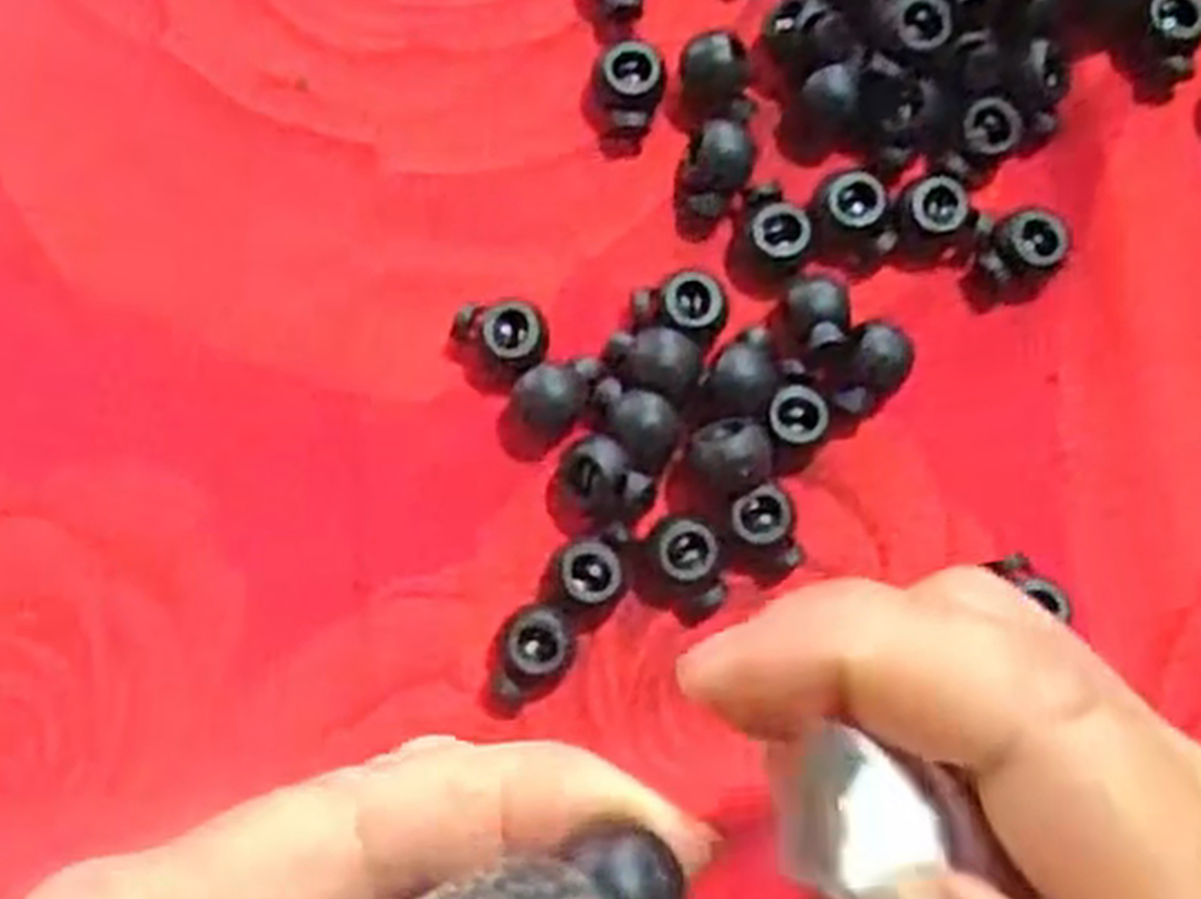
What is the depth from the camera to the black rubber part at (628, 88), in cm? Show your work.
Edge pixels: (627, 39), (628, 148)
Physical size across the line of sight ≈ 2.3 cm
Size in pixels = √((628 - 627)² + (148 - 39)²) = 109 px
Focal length ≈ 1390 px
Distance = focal length × physical size / size in pixels = 1390 × 2.3 / 109 = 29.3 cm
